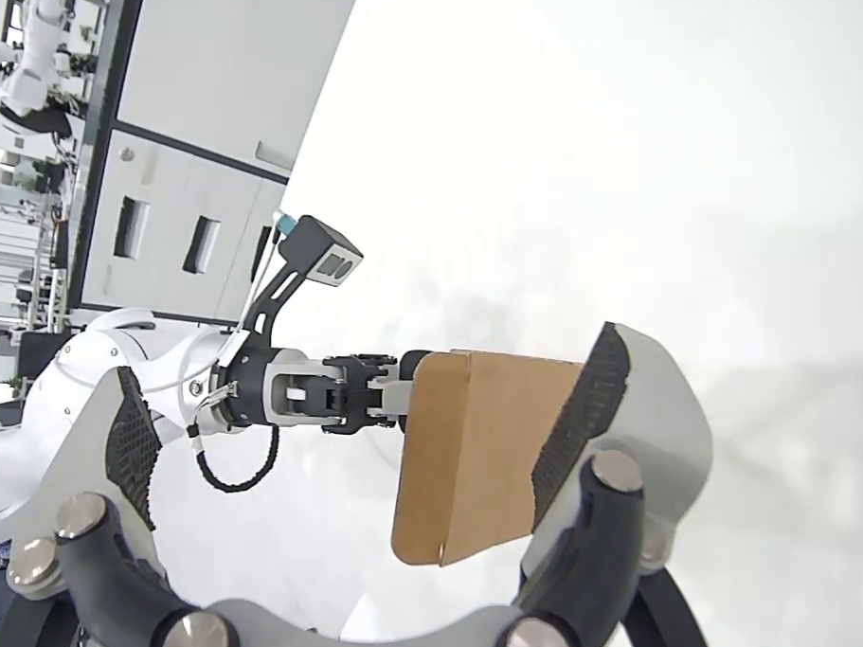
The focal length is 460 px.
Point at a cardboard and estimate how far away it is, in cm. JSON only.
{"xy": [482, 411], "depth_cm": 16.4}
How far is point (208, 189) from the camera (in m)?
0.82
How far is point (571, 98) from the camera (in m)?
0.31
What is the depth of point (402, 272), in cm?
43.8
